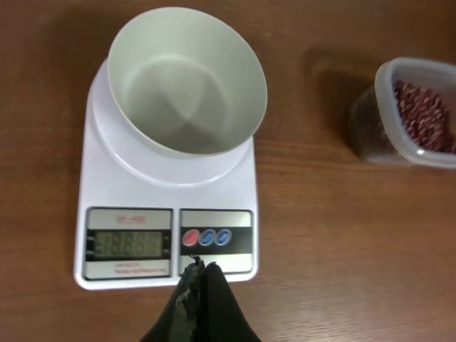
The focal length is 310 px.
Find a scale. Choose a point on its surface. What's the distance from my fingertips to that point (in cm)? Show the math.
Where the fingertips would meet: pixel (206, 280), depth ≈ 9.5 cm
Scale: pixel (167, 207), depth ≈ 25.9 cm
Forward = object depth - fingertip depth = 25.9 - 9.5 = 16.4 cm
Right of the fingertips ≈ -3.4 cm
Down from the fingertips ≈ -0.4 cm
Total distance = sqrt(forward^2 + right^2 + down^2) = sqrt(16.4^2 + (-3.4)^2 + (-0.4)^2) = 16.8 cm
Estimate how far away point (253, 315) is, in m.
0.281
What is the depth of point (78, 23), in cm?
29.9
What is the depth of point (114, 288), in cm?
23.8
